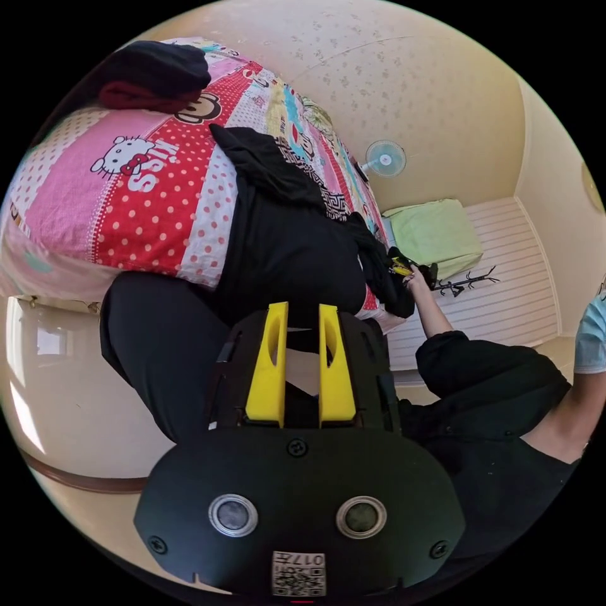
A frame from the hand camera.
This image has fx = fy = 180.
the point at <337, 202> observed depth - 60.5 cm.
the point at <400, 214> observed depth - 236.9 cm.
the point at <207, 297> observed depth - 27.2 cm.
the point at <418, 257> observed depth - 223.2 cm.
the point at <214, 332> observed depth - 22.8 cm.
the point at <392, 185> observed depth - 197.3 cm.
